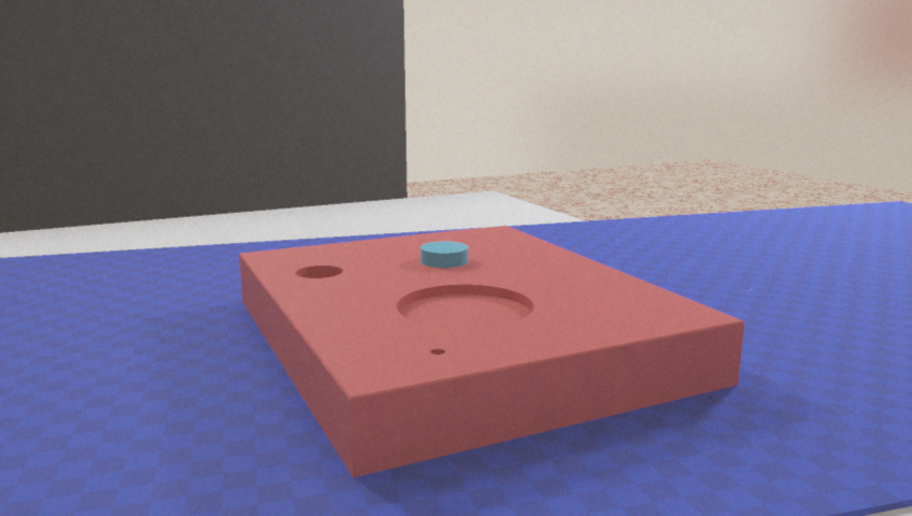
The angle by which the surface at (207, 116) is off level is 90°.
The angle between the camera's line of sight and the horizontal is 15°.
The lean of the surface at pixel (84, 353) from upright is 90°.
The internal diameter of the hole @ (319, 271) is 0.7 inches.
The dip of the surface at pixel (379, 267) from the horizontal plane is 0°.
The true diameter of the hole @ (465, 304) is 1.9 inches.
